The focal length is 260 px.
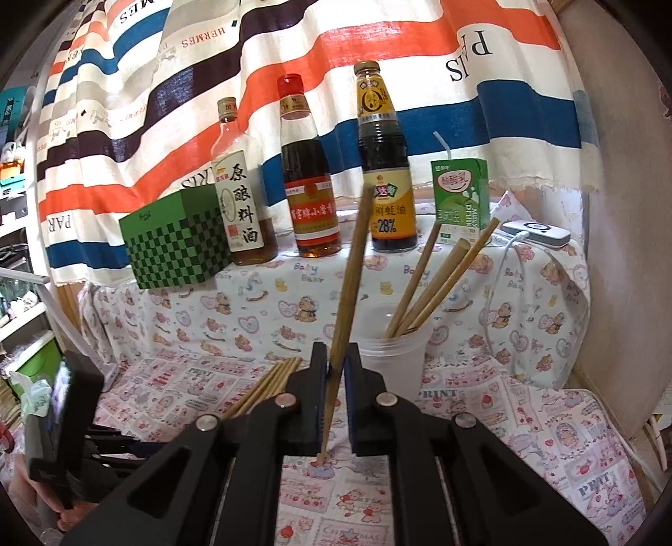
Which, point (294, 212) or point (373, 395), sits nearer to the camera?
point (373, 395)

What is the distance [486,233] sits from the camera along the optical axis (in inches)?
7.50

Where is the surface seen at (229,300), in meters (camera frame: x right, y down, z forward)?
(-0.152, 0.025, 0.352)

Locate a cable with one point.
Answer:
(502, 253)

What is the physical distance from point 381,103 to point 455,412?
351 mm

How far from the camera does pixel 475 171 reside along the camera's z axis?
0.237 metres

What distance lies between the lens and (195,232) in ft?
1.000

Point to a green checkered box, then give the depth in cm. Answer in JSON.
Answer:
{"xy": [176, 239], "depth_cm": 30.2}

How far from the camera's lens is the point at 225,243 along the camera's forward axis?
1.216ft

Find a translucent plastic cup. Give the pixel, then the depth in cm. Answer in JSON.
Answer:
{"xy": [392, 344], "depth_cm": 21.2}

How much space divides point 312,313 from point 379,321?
0.296 feet

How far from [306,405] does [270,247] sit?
304mm

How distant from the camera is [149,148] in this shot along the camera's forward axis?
0.313 m

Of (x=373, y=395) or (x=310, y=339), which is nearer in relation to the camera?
(x=373, y=395)

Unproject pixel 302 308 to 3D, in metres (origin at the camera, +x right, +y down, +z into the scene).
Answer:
(-0.042, 0.033, 0.335)

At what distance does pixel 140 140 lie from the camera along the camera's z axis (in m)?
0.300

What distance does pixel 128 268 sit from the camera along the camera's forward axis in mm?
431

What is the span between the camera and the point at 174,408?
0.280 meters

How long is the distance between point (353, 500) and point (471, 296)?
0.255m

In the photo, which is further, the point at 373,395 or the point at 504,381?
the point at 504,381

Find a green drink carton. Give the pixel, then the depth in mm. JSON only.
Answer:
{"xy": [460, 195], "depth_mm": 264}
